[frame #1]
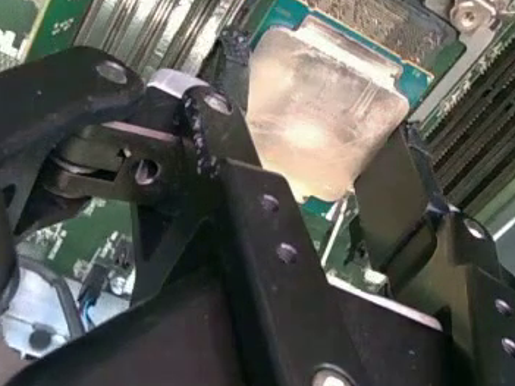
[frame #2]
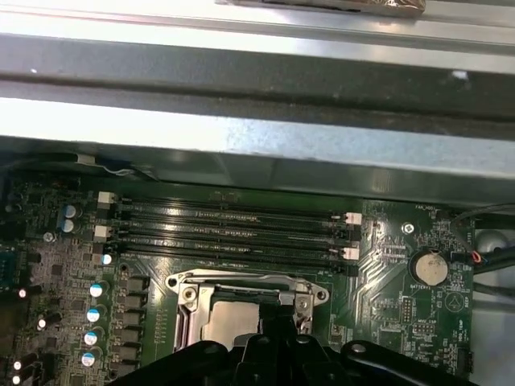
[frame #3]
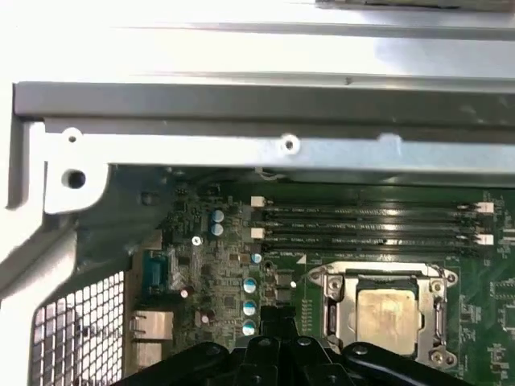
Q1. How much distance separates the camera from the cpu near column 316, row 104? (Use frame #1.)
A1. 143 mm

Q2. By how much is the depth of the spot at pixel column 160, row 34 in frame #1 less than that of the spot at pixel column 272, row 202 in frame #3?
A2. 35 mm

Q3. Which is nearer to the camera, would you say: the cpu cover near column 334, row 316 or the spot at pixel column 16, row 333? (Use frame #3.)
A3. The spot at pixel column 16, row 333

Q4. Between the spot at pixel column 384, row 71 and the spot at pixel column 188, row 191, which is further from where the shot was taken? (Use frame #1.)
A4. The spot at pixel column 384, row 71

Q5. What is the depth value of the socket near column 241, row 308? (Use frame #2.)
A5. 192 mm

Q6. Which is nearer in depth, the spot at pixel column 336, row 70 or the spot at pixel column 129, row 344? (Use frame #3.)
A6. The spot at pixel column 129, row 344

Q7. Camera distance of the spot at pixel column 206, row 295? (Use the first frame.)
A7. 76 mm

